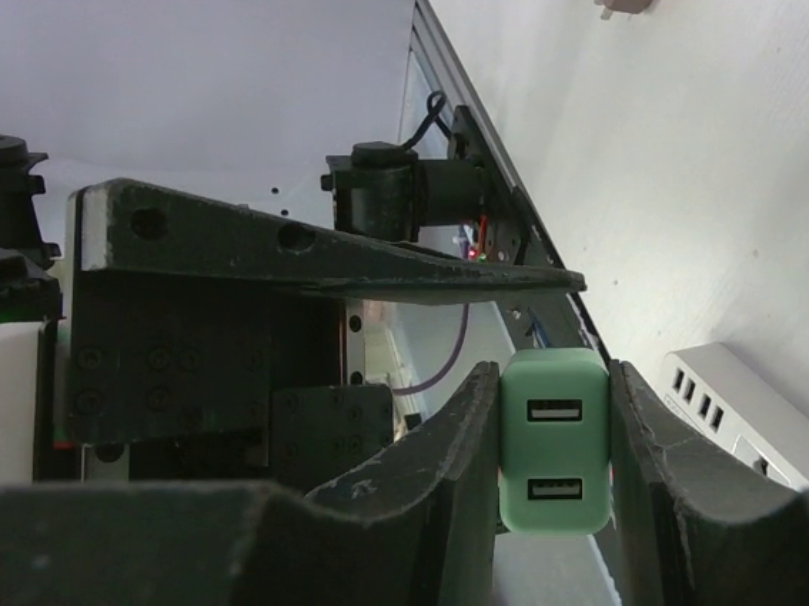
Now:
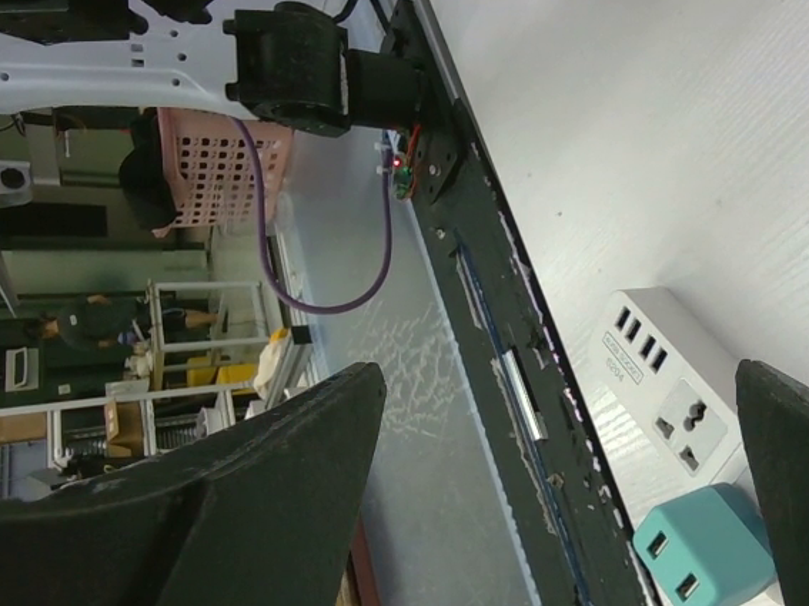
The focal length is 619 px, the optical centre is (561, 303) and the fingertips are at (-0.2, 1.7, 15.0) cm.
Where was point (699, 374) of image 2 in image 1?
[755, 429]
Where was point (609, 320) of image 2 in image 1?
[667, 382]
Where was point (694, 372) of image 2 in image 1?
[750, 428]
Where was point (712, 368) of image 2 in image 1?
[769, 420]
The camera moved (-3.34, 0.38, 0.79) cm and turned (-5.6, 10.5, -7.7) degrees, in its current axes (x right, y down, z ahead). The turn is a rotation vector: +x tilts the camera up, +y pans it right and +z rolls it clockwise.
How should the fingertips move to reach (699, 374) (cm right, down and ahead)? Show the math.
Match in image 1: (755, 429)
Lens distortion: small
With the camera's turn undone = (755, 429) rotated by (5.6, -10.5, 7.7) degrees = (621, 380)
Disparity in x = 621 - 699 = -78 px
Pixels from centre = 621 - 561 = 60 px
Depth = (focal length · move right - pixels from centre · move ahead) / disparity = (619 · (-3.34) - 60 · 0.79) / (-78) = (-2067.46 - 47.4) / (-78) = -2114.86 / (-78) = 27.1 cm
Right of the camera = (x - centre x) · depth / focal length = (699 - 561) · 27.1 / 619 = 6.0 cm
Down from the camera = (y - centre y) · depth / focal length = (374 - 303) · 27.1 / 619 = 3.1 cm
Offset = (right, down, depth) - fingertips = (6.0, 3.1, 27.1) - (-0.2, 1.7, 15.0) = (6.2, 1.4, 12.1) cm
If I closed now, would that point be between the fingertips? no
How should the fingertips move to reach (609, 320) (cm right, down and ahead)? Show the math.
Match in image 1: (667, 382)
Lens distortion: small
With the camera's turn undone = (667, 382) rotated by (5.6, -10.5, 7.7) degrees = (545, 326)
Disparity in x = 545 - 609 = -64 px
Pixels from centre = 545 - 561 = -16 px
Depth = (focal length · move right - pixels from centre · move ahead) / disparity = (619 · (-3.34) - (-16) · 0.79) / (-64) = (-2067.46 - (-12.64)) / (-64) = -2054.82 / (-64) = 32.1 cm
Right of the camera = (x - centre x) · depth / focal length = (609 - 561) · 32.1 / 619 = 2.5 cm
Down from the camera = (y - centre y) · depth / focal length = (320 - 303) · 32.1 / 619 = 0.9 cm
Offset = (right, down, depth) - fingertips = (2.5, 0.9, 32.1) - (-0.2, 1.7, 15.0) = (2.7, -0.8, 17.1) cm
If I closed now, would that point be between the fingertips? no
